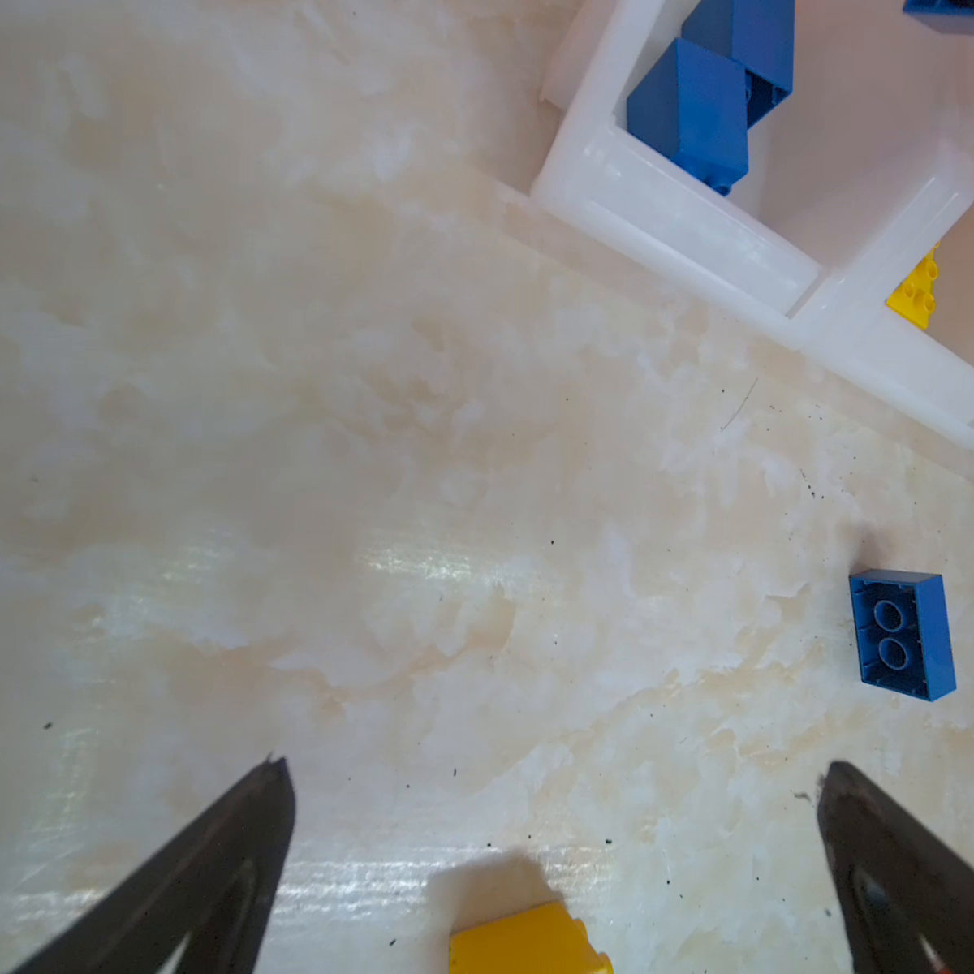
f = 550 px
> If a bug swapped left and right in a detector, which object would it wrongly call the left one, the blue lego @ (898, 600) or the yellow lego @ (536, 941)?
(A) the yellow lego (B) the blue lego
B
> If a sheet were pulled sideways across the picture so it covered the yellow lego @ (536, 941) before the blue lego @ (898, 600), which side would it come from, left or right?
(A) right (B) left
B
